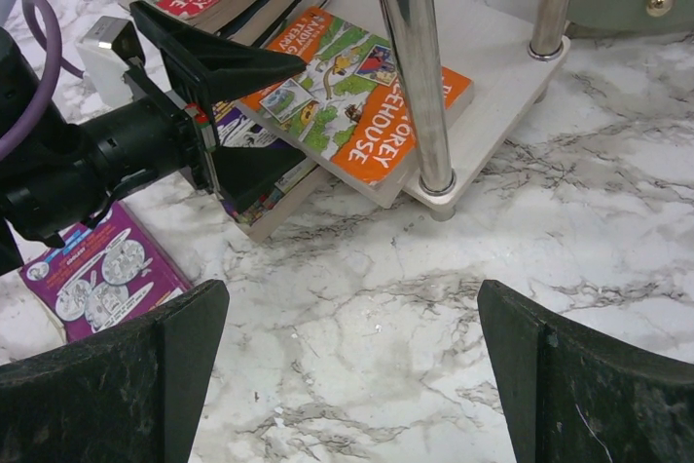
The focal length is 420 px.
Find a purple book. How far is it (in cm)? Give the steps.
Location: (100, 280)
Endpoints: (55, 314), (153, 240)
Apparent span = √((153 − 55)² + (314 − 240)²) = 123 px
Physical span ≈ 12.7 cm
Distance = focal length × physical span ÷ apparent span = 420 × 12.7 ÷ 123 = 43.4 cm
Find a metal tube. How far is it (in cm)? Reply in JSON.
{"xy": [421, 106], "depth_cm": 25.1}
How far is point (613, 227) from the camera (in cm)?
37.3
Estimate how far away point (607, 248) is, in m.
0.368
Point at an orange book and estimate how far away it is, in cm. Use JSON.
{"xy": [333, 109], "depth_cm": 37.0}
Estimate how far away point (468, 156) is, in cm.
35.6
